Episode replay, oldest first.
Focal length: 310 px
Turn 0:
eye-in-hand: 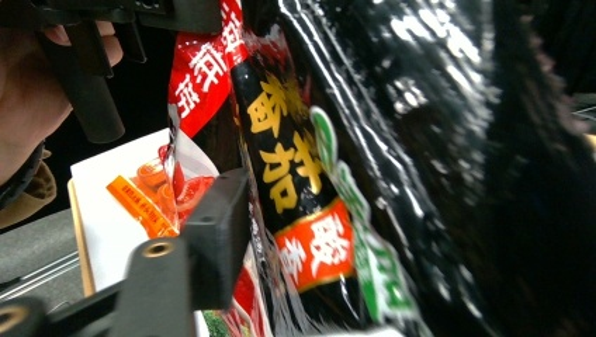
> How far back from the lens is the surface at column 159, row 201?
342 mm
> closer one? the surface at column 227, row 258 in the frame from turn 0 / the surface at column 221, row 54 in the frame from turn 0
the surface at column 227, row 258 in the frame from turn 0
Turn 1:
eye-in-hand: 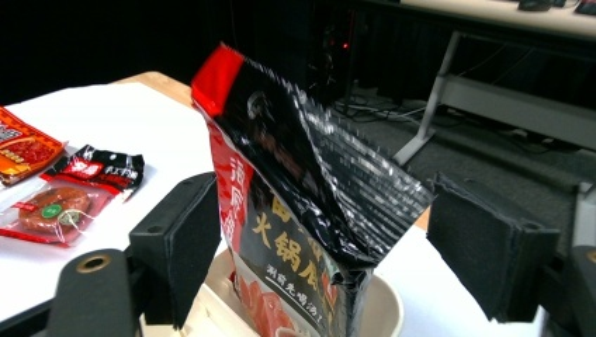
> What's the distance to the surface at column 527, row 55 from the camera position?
1512 mm
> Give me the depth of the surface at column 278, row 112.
110 mm
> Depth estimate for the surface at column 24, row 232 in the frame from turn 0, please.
1283 mm
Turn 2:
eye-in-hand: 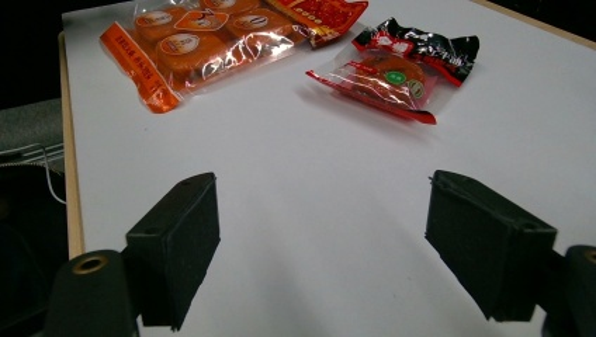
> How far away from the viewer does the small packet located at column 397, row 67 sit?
268 mm
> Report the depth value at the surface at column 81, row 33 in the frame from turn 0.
141 mm
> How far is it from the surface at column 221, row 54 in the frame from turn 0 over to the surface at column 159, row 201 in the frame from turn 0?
261 mm
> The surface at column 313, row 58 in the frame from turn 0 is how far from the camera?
67 mm
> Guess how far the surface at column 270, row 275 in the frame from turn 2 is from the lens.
167 mm
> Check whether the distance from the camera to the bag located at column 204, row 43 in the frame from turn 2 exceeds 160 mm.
yes
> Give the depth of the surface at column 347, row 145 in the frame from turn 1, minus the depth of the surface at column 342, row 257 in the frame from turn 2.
-78 mm
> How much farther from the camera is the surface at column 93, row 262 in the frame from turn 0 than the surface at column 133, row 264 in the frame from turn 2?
239 mm
